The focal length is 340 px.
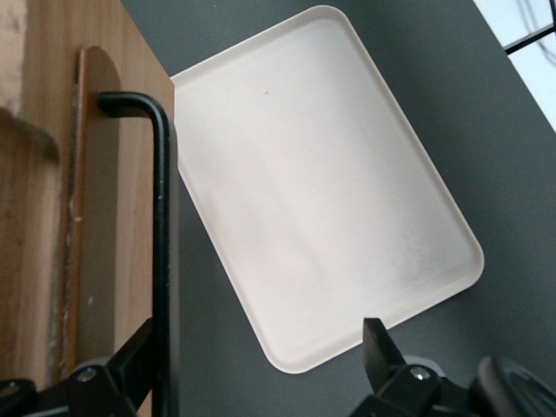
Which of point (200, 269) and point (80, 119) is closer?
point (80, 119)

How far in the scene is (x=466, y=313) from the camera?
384mm

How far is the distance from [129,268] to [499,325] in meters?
0.402

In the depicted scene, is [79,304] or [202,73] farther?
[202,73]

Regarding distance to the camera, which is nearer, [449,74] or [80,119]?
[80,119]

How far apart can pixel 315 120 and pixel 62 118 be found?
1.066 feet

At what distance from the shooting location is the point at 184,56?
17.08 inches

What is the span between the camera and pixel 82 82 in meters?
0.138

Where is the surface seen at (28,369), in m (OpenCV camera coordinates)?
(-0.085, 0.054, 0.112)

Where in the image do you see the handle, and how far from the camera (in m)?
(162, 218), 0.133 m

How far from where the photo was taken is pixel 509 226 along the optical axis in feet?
1.290

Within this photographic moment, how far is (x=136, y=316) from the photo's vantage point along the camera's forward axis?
182mm

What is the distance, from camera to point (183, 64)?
433mm

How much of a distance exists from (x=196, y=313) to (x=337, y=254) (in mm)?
181

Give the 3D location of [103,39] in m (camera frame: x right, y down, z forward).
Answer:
(-0.086, -0.082, 0.160)

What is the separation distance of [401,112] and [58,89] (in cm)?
37.4

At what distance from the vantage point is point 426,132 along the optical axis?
41.0 cm

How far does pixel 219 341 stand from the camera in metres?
0.392
